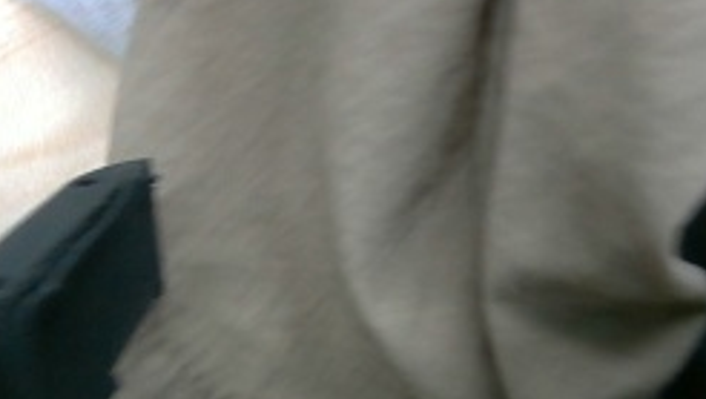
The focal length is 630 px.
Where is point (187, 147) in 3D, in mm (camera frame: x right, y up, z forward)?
(-25, 8, 96)

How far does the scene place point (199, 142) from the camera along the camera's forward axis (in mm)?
95

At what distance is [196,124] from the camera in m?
0.095

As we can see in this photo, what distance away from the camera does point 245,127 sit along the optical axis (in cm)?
9.4

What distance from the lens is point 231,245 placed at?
97mm

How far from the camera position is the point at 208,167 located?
0.314ft

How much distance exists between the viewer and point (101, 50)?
0.461 feet

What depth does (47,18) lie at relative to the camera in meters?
0.142

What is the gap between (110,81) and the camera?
0.139 meters

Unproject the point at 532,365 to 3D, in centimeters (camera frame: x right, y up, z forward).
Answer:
(2.4, -2.2, 8.4)

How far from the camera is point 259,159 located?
3.72 inches
